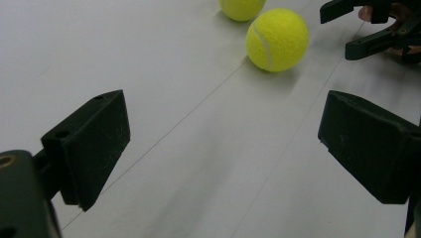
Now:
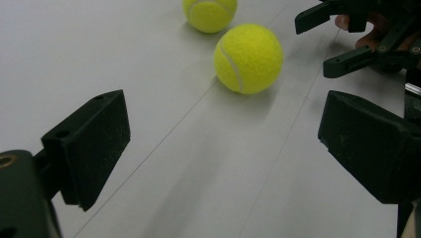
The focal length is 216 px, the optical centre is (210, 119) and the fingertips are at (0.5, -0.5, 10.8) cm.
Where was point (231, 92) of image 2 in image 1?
[259, 70]
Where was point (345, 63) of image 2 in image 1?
[366, 46]
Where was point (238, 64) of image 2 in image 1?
[269, 41]
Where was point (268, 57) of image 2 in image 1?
[296, 35]
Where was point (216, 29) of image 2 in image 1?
[248, 17]
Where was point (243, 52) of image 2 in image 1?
[274, 30]
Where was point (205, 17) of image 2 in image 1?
[238, 5]
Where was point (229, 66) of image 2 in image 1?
[261, 43]
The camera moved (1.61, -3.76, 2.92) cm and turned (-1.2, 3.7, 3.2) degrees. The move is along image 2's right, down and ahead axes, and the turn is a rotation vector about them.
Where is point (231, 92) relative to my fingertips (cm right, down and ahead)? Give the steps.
In image 1: (259, 70)
Lens distortion: small
Corrected for the turn = (259, 70) rotated by (1.2, -3.7, -3.2) degrees = (242, 64)
Disparity in y = 64 - 92 = -28 px
Pixels from centre = 64 - 119 = -55 px
Depth = (focal length * move down - pixels from centre * move ahead) / disparity = (216 * (-3.76) - (-55) * 2.92) / (-28) = (-812.16 - (-160.6)) / (-28) = -651.56 / (-28) = 23.3 cm
Right of the camera = (x - centre x) * depth / focal length = (231 - 210) * 23.3 / 216 = 2.3 cm
Down from the camera = (y - centre y) * depth / focal length = (92 - 119) * 23.3 / 216 = -2.9 cm
From the fingertips = (right, down, depth) - fingertips = (2.3, -2.9, 23.3) - (0.5, -0.5, 10.8) = (1.8, -2.4, 12.5) cm
Between the fingers? no
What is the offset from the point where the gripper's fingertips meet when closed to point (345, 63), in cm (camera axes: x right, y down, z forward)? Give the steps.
In image 1: (366, 46)
Lens distortion: small
Corrected for the turn = (366, 46) rotated by (1.2, -3.7, -3.2) degrees = (343, 36)
Disparity in y = 36 - 63 = -27 px
Pixels from centre = 36 - 119 = -83 px
Depth = (focal length * move down - pixels from centre * move ahead) / disparity = (216 * (-3.76) - (-83) * 2.92) / (-27) = (-812.16 - (-242.36)) / (-27) = -569.8 / (-27) = 21.1 cm
Right of the camera = (x - centre x) * depth / focal length = (345 - 210) * 21.1 / 216 = 13.2 cm
Down from the camera = (y - centre y) * depth / focal length = (63 - 119) * 21.1 / 216 = -5.5 cm
From the fingertips = (right, down, depth) - fingertips = (13.2, -5.5, 21.1) - (0.5, -0.5, 10.8) = (12.7, -5.0, 10.3) cm
Between the fingers? no
